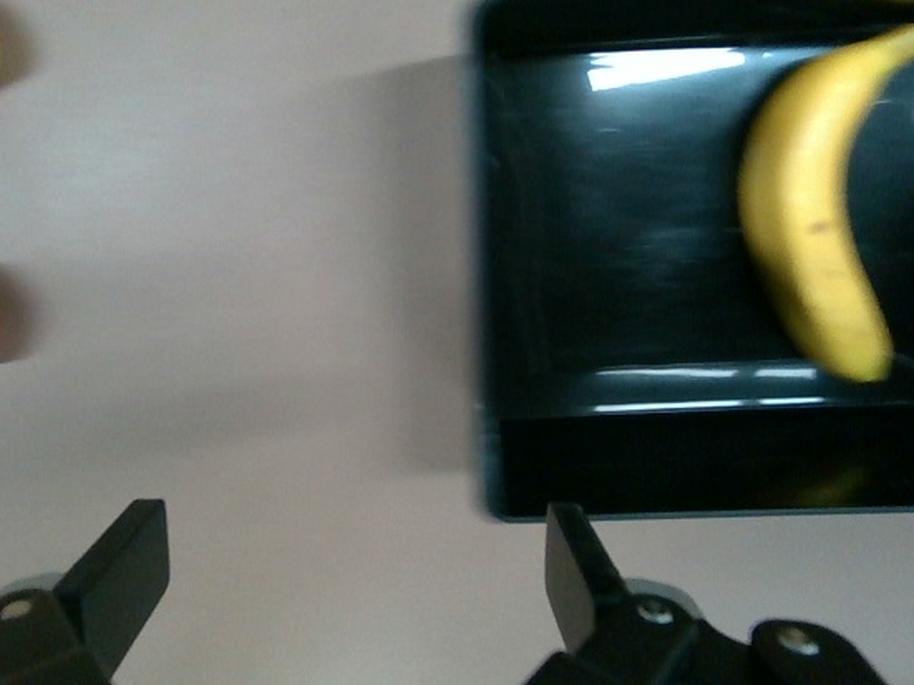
Question: If the gripper shifted slightly left, as seen from its camera, would its distance to the banana become larger or smaller?
Answer: larger

Question: Suppose the banana moved straight down the image without any sideways drift. Would it end up in the right half of the frame?
Answer: yes

